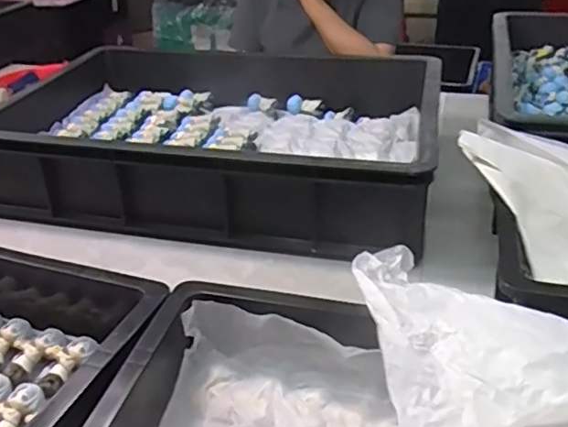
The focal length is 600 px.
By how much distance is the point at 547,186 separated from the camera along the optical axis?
2.115 feet

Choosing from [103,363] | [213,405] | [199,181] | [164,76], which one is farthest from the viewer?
[164,76]

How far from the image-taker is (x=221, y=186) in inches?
25.85

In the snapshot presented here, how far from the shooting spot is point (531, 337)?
0.388 m

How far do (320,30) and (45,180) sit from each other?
69.3cm

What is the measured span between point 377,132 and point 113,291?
0.465 m

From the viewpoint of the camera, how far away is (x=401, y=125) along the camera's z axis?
896 mm

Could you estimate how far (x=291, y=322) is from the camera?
1.529 feet

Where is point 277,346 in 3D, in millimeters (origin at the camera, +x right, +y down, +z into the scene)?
(-5, 106, 480)

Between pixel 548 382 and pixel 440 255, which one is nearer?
pixel 548 382

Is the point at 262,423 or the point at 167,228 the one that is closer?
the point at 262,423

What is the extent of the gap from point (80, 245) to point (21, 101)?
22.9 centimetres

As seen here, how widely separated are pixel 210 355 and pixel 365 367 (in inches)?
4.95

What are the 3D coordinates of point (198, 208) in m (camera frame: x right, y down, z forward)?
(-0.099, -0.006, 0.683)

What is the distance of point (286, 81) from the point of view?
3.105 feet

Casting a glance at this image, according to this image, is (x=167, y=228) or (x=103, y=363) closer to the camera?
(x=103, y=363)

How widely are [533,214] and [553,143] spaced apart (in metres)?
0.121

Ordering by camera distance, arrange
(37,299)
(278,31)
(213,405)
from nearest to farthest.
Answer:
(213,405) → (37,299) → (278,31)

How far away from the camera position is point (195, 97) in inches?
38.11

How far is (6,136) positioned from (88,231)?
0.479 ft

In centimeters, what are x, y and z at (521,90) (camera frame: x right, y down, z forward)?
(40.0, -20.8, 103.7)

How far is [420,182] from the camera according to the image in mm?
607

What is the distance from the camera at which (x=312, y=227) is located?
2.166 feet
